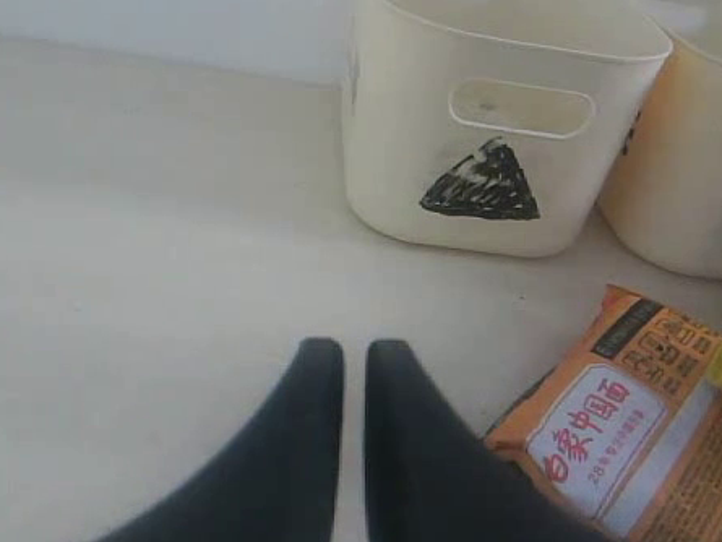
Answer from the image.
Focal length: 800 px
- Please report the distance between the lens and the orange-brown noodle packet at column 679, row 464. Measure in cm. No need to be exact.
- 34 cm
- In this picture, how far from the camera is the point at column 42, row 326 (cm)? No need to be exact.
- 38 cm
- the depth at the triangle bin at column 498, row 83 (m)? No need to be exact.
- 0.43 m
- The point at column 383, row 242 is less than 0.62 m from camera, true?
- yes
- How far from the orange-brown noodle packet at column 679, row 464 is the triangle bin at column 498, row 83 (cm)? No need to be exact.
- 21 cm
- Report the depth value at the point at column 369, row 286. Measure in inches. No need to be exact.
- 18 in
